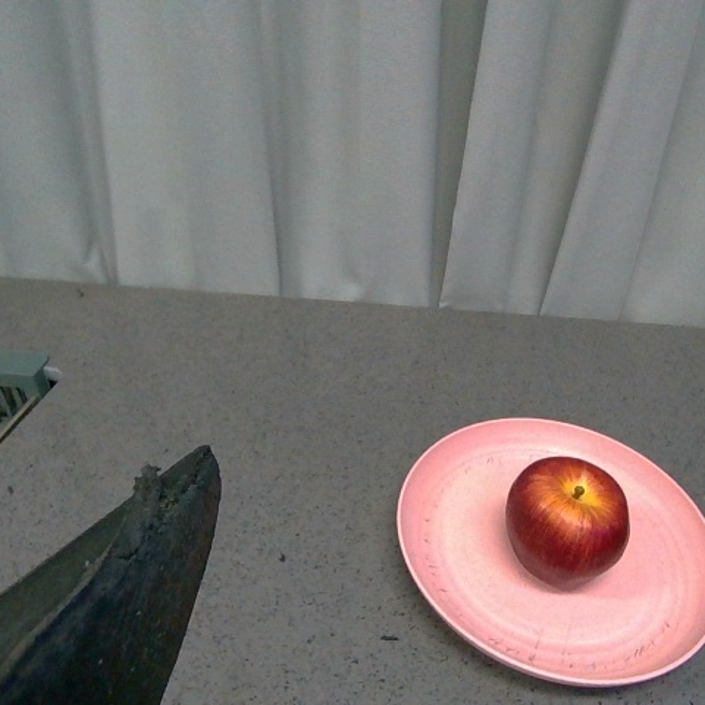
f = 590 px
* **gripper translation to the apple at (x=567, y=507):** right 93 mm, down 197 mm, forward 194 mm
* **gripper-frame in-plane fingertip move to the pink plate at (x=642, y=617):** right 146 mm, down 269 mm
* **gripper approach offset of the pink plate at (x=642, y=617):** 167 mm
